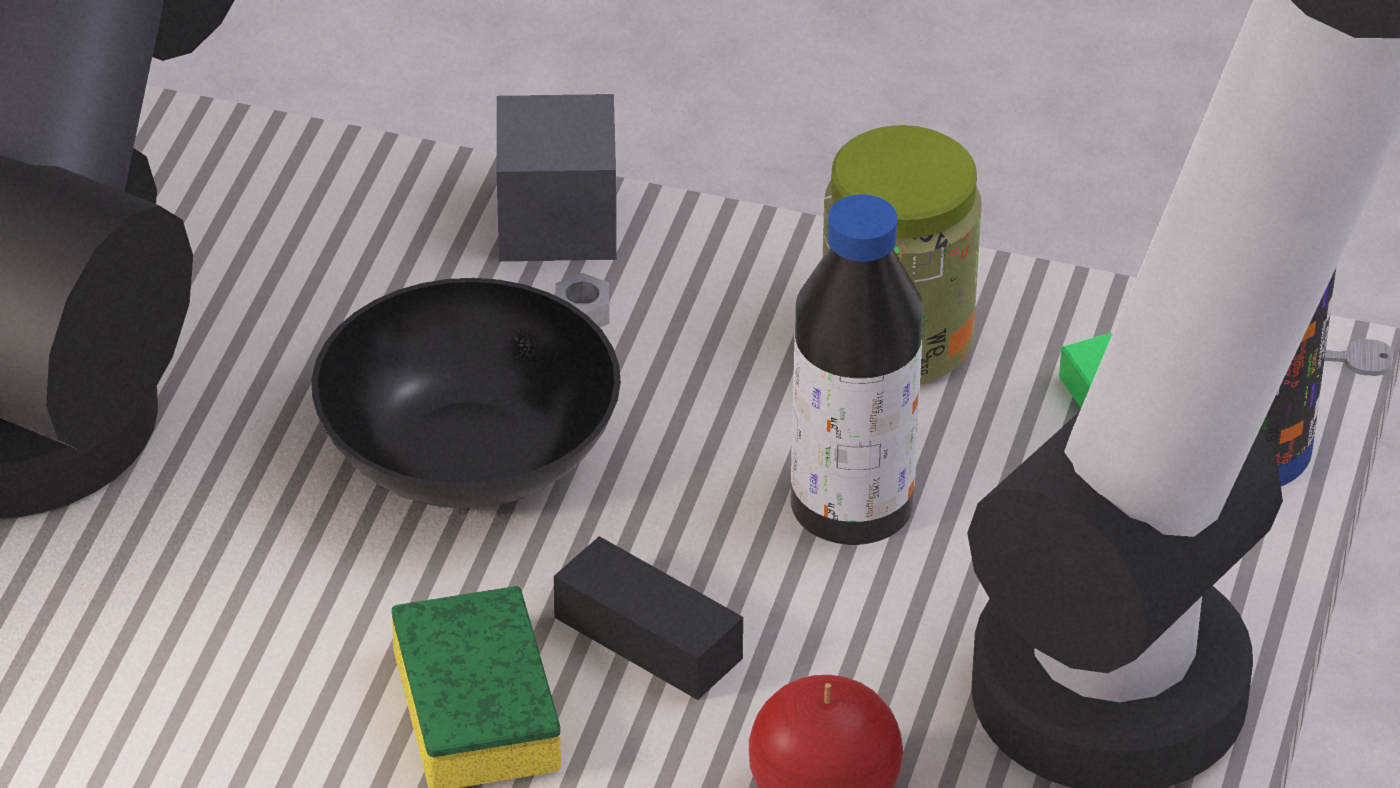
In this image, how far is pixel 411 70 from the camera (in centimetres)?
369.2

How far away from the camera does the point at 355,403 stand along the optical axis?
2.25m

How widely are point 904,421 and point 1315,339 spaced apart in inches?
7.52

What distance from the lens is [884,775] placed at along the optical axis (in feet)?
6.74

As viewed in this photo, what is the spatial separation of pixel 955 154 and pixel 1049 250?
1307 mm

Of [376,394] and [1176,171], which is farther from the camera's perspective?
[1176,171]

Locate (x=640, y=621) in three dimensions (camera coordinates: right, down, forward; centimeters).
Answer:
(-2.6, 10.1, 213.4)

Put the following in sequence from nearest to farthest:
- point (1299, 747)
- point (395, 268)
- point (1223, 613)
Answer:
point (1223, 613), point (395, 268), point (1299, 747)

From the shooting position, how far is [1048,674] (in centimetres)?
210.1

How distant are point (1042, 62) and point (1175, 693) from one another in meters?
1.66

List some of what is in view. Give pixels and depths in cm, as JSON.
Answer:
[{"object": "nut", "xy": [587, 293], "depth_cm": 232.4}, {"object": "cube", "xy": [556, 177], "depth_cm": 231.5}]

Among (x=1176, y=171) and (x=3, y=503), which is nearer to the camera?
(x=3, y=503)

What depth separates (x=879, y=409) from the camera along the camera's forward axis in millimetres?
2153

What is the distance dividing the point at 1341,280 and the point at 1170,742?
4.880 ft

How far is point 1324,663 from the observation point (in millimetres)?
3237

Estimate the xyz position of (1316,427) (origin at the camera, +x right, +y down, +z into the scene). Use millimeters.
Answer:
(290, 16, 2268)

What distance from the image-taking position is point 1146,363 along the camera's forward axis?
1944 mm

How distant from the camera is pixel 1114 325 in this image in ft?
7.61
